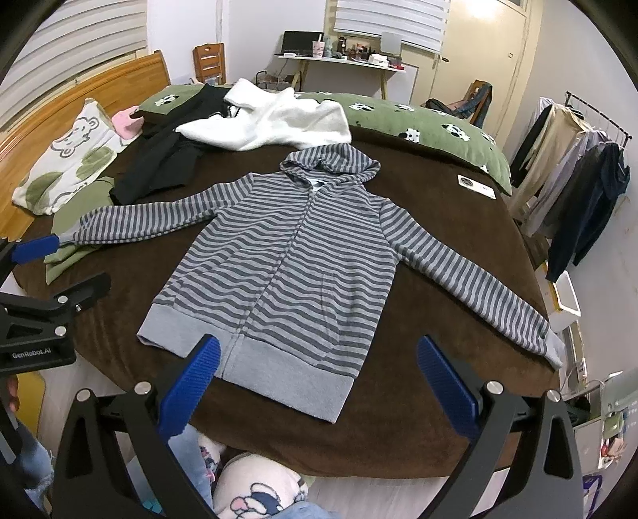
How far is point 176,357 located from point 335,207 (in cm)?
47.9

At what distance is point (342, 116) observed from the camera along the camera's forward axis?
2.605 feet

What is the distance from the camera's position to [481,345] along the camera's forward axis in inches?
14.92

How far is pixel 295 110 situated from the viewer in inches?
30.64

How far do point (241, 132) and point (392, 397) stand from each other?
0.911 metres

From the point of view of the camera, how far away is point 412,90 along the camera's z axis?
1.732 m

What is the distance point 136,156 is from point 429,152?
111.9 centimetres

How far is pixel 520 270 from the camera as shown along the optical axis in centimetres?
50.4

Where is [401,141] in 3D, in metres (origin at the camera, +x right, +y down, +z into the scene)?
(0.323, -0.475, 0.820)

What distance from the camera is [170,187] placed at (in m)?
0.634

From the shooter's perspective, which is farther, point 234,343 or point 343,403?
point 234,343

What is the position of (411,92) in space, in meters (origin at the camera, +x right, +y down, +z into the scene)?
(0.879, -1.611, 1.755)

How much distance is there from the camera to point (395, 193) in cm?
67.4

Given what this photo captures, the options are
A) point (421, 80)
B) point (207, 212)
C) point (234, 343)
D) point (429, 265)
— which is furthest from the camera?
point (421, 80)

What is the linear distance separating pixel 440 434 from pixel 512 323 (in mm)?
294

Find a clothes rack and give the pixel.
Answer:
(599, 113)

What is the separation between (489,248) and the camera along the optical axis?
55.5cm

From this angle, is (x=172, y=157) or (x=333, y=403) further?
(x=172, y=157)
